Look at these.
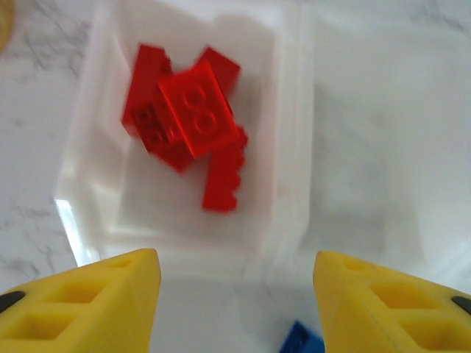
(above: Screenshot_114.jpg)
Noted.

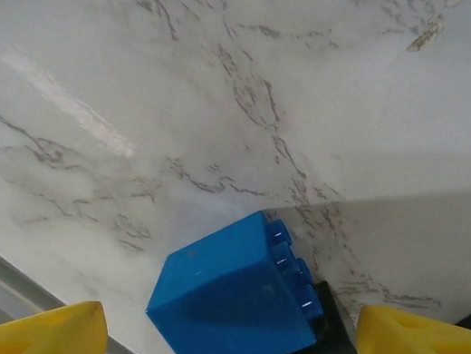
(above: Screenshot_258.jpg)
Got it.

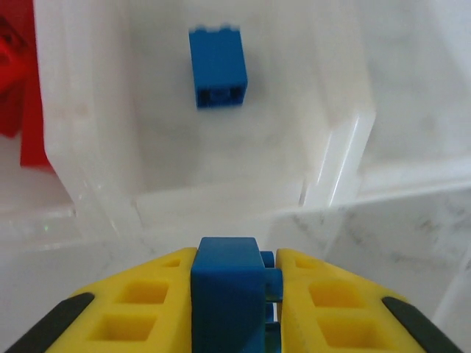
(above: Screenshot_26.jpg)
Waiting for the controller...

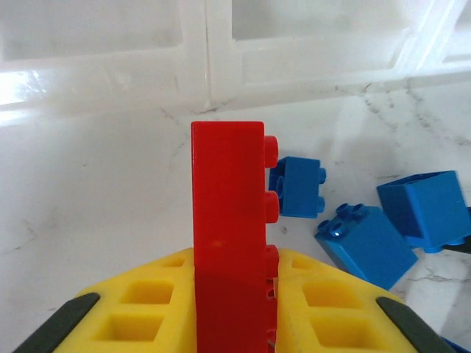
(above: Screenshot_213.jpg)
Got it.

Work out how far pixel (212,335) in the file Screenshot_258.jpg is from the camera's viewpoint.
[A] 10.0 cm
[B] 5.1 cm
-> A
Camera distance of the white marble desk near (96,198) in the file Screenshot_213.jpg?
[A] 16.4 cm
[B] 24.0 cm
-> A
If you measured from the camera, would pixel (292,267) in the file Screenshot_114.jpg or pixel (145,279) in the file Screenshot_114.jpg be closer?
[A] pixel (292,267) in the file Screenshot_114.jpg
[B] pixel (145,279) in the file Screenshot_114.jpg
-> B
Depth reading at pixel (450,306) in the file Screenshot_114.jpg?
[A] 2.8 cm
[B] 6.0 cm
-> B
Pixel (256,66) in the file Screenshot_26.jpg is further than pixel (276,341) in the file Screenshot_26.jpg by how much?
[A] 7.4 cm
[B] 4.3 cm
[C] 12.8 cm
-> C
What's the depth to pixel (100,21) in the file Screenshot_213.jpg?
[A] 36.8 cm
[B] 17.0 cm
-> B
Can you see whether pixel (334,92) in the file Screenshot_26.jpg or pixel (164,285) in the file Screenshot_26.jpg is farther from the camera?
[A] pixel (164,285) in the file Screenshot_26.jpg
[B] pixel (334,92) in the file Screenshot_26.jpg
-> B
